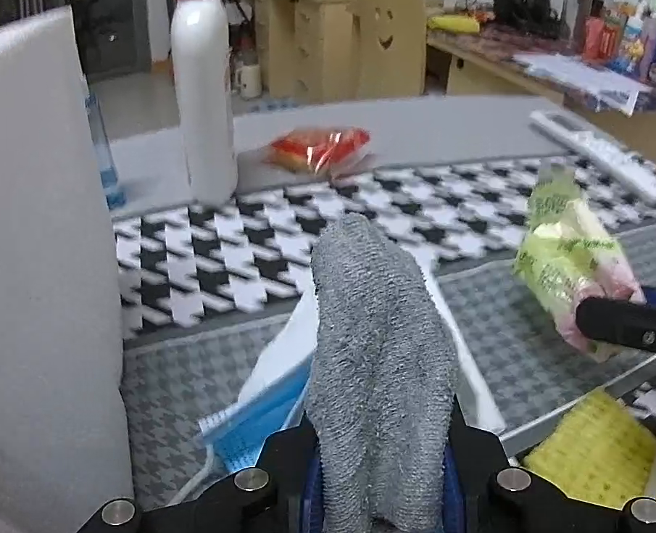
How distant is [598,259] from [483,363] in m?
0.08

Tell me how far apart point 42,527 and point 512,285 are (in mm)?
259

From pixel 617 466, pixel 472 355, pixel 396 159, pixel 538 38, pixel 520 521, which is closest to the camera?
pixel 520 521

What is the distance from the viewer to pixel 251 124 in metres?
0.43

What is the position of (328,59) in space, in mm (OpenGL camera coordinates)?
(-17, 823, -1651)

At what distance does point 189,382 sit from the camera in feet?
0.66

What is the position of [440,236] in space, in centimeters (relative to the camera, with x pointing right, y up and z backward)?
(7.4, 2.0, -29.0)

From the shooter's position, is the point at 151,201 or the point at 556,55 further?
the point at 556,55

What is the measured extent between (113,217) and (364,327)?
0.28 meters

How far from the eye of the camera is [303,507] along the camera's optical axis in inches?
2.85

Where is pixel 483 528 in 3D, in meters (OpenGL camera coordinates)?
(0.026, -0.045, -0.064)

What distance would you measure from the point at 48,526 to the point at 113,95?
11.368ft

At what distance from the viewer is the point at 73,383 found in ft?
0.43

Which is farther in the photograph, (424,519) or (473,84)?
(473,84)

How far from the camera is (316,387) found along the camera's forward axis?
0.289ft

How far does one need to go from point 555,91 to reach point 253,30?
2.59m

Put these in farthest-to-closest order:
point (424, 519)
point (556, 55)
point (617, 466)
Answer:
point (556, 55) → point (617, 466) → point (424, 519)

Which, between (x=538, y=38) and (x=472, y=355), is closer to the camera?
(x=472, y=355)

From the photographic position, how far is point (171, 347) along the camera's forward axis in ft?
0.71

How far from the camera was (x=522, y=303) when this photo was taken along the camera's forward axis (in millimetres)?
242

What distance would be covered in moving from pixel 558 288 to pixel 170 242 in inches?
9.19

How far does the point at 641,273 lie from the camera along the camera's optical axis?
26.4 cm

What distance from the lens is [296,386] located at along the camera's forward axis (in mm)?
161
